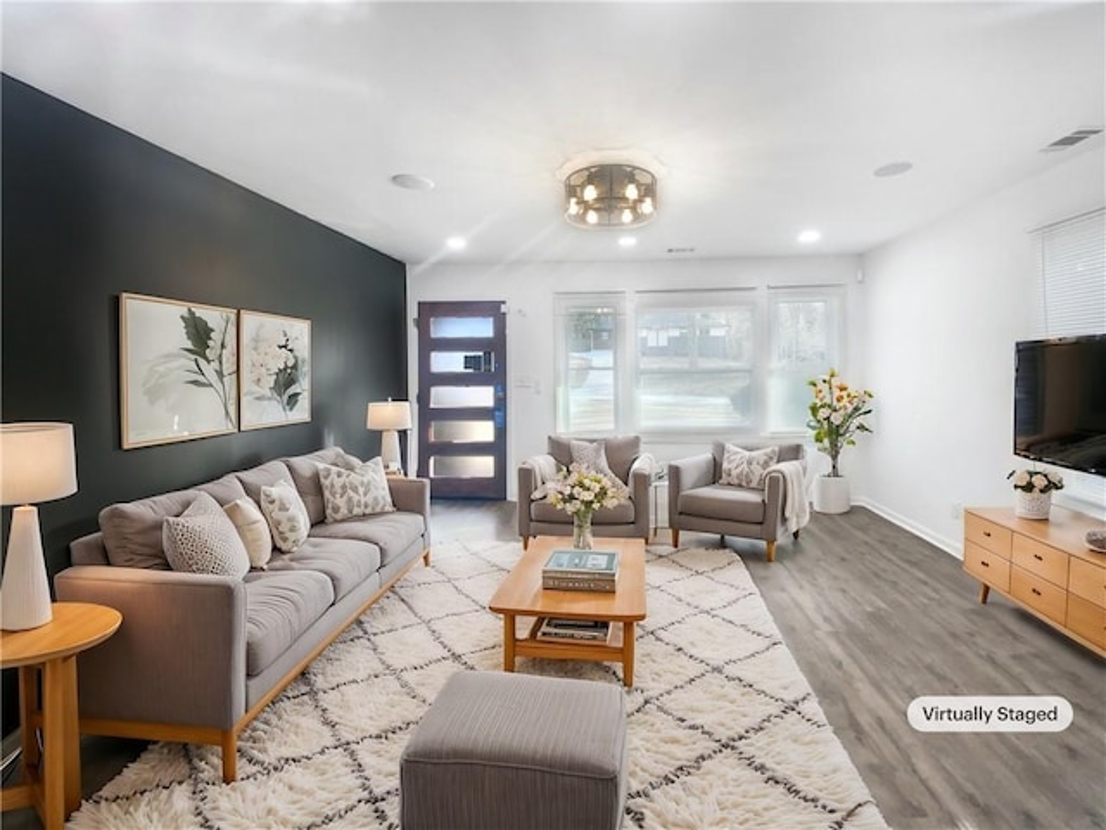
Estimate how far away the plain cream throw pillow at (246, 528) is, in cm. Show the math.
Edge pixels: (234, 500), (266, 568)
Actual size ≈ 36.0 cm
Apparent size = √((266 − 234)² + (568 − 500)²) = 75 px
Focal length ≈ 590 px
Distance = focal length × actual size ÷ apparent size = 590 × 36.0 ÷ 75 = 283.2 cm
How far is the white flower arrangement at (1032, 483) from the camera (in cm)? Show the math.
Edge pixels: (1007, 480), (1064, 483)
Actual size ≈ 31.0 cm
Apparent size = √((1064 − 1007)² + (483 − 480)²) = 57 px
Distance = focal length × actual size ÷ apparent size = 590 × 31.0 ÷ 57 = 320.9 cm
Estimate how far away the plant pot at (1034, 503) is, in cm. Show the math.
Edge pixels: (1015, 505), (1051, 505)
Actual size ≈ 19.7 cm
Apparent size = 1051 − 1015 = 36 px
Distance = focal length × actual size ÷ apparent size = 590 × 19.7 ÷ 36 = 322.9 cm
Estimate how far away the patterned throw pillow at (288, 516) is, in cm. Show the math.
Edge pixels: (274, 483), (298, 549)
Actual size ≈ 37.0 cm
Apparent size = √((298 − 274)² + (549 − 483)²) = 70 px
Distance = focal length × actual size ÷ apparent size = 590 × 37.0 ÷ 70 = 311.9 cm
